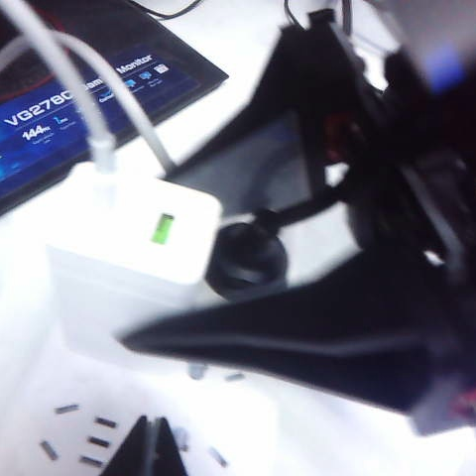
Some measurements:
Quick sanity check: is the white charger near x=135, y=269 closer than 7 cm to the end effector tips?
yes
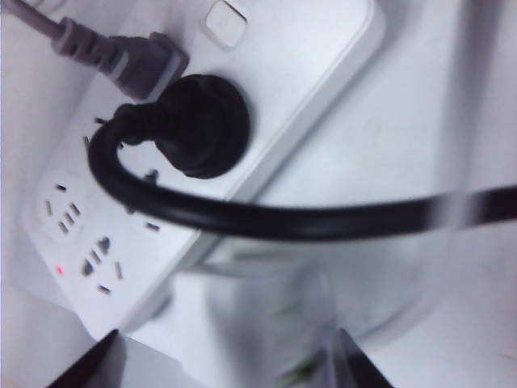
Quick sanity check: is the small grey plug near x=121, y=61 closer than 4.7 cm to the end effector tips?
no
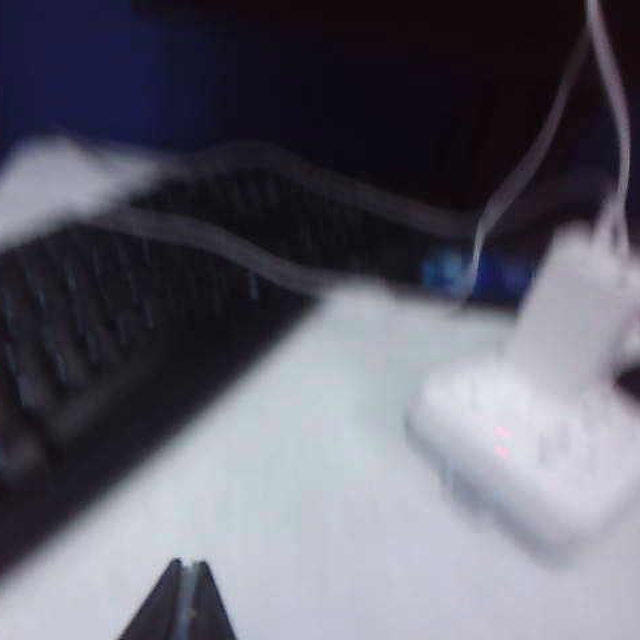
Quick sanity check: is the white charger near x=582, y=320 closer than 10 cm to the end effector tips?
no
